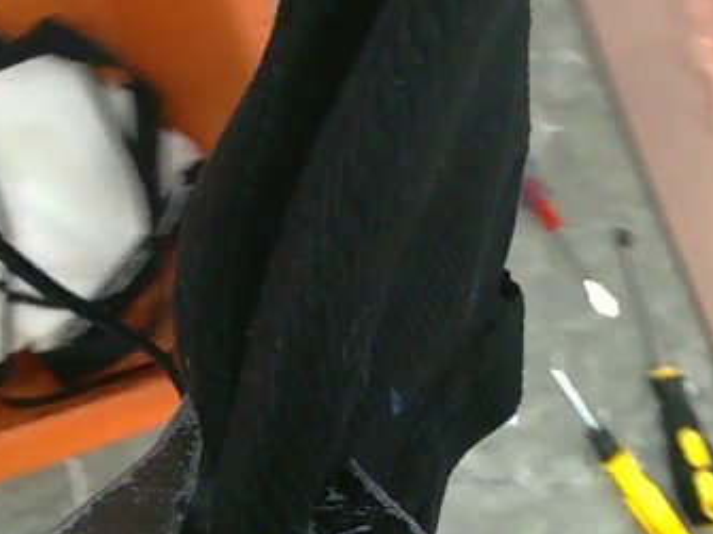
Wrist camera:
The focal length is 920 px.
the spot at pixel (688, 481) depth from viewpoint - 57 centimeters.
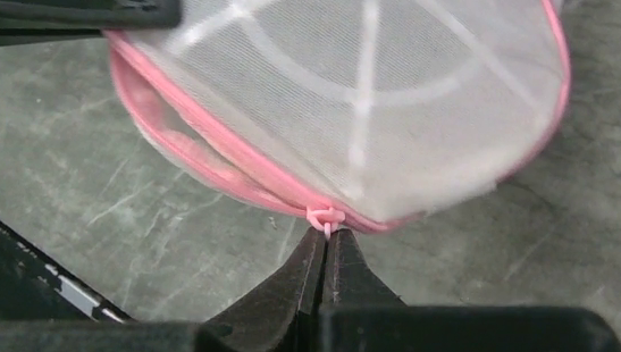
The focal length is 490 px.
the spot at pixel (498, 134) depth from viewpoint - 15 centimeters.
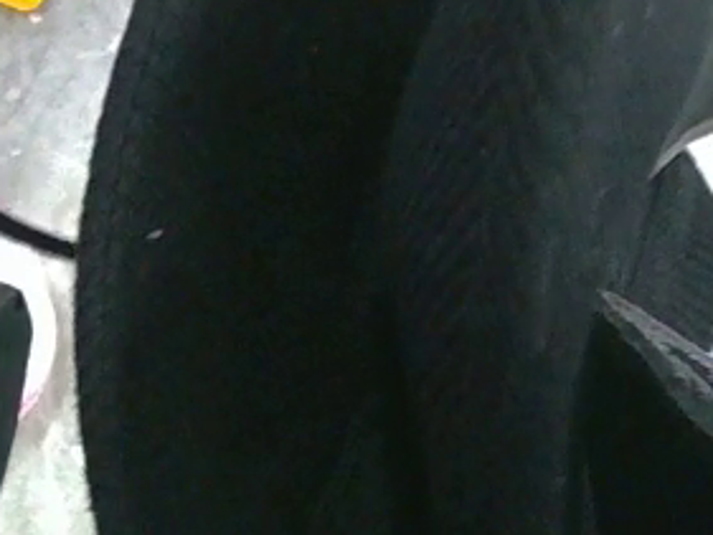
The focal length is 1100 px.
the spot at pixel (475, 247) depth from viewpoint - 11 centimeters.
